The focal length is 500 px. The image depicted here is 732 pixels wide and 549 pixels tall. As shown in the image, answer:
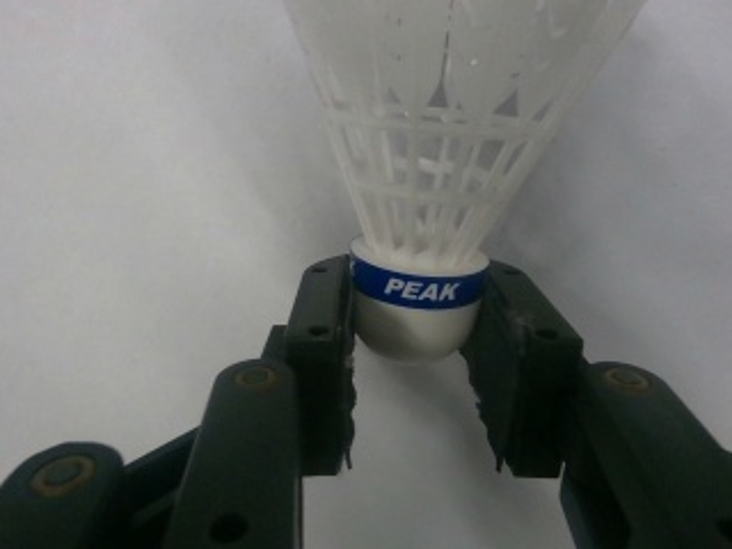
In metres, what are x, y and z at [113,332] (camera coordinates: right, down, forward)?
(-0.064, 0.015, 0.124)

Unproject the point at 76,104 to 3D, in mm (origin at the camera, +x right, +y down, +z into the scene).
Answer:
(-69, -41, 118)

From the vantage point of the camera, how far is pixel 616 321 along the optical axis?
0.124 m

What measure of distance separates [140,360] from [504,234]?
96 millimetres

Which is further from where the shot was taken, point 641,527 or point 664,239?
point 664,239

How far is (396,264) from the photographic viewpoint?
0.070 metres

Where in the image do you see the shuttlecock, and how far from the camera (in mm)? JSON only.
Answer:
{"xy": [426, 172], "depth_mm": 61}

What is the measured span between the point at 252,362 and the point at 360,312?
0.018 m

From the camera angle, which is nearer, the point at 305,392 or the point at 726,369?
the point at 305,392

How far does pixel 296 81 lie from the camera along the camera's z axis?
4.61 inches

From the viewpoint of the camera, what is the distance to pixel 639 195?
0.394 ft

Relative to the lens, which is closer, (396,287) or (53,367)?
(396,287)

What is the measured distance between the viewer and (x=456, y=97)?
5.5 cm

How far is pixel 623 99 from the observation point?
117mm

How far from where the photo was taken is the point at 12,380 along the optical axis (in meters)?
0.126

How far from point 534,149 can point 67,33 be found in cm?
11.4

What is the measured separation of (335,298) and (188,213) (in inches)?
2.35

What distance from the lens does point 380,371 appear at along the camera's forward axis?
0.411ft
